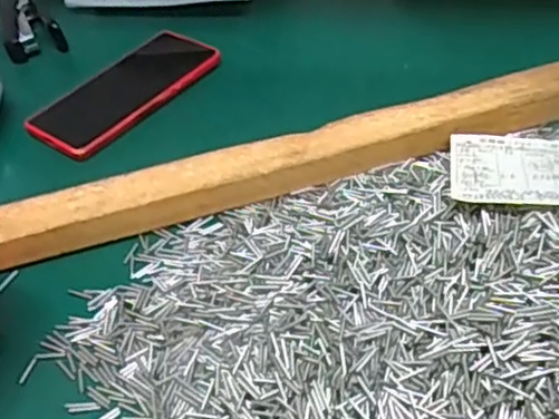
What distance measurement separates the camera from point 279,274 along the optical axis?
1.397 ft

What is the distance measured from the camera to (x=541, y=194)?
0.416 meters

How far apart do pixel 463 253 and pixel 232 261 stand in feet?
0.466

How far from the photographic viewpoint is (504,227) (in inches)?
16.35

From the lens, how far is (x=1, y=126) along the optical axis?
59.5cm

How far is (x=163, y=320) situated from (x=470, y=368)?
179 millimetres

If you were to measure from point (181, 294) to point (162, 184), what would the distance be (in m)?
0.085

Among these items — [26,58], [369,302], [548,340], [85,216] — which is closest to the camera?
[548,340]

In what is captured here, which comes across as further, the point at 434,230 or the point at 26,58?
the point at 26,58

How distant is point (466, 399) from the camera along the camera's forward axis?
0.356 metres

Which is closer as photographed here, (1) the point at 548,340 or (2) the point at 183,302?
(1) the point at 548,340

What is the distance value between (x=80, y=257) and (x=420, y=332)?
0.228 metres

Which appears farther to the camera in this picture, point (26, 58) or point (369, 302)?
point (26, 58)

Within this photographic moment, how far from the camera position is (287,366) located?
377 millimetres

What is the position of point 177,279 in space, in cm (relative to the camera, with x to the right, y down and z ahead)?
(-6.4, 4.4, 44.0)

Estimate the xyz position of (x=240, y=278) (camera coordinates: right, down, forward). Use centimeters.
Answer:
(-2.4, 4.2, 42.9)

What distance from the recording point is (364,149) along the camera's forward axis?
48.4cm

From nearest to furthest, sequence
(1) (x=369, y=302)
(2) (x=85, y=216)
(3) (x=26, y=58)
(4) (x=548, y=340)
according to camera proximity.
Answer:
(4) (x=548, y=340), (1) (x=369, y=302), (2) (x=85, y=216), (3) (x=26, y=58)

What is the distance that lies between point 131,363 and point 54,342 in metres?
0.053

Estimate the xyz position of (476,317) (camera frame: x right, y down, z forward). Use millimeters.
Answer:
(108, 59, 380)

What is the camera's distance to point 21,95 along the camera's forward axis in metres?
0.637

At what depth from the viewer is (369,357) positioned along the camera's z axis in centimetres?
37.8

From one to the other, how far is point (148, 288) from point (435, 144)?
0.720 feet
